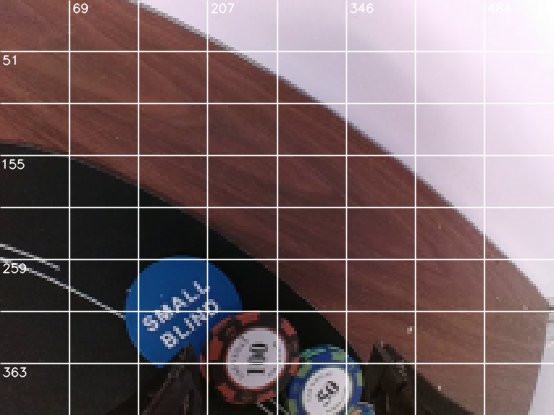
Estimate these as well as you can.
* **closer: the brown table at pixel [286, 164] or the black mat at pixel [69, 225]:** the black mat
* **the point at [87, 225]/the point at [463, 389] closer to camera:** the point at [87, 225]
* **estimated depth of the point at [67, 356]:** 86 mm
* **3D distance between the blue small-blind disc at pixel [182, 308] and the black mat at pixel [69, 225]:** 59 mm
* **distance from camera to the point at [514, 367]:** 194 mm
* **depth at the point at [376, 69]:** 145 mm
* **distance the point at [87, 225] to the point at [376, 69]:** 163 mm
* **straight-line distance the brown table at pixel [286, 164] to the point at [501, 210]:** 181 mm
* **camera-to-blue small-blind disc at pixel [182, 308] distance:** 108 mm
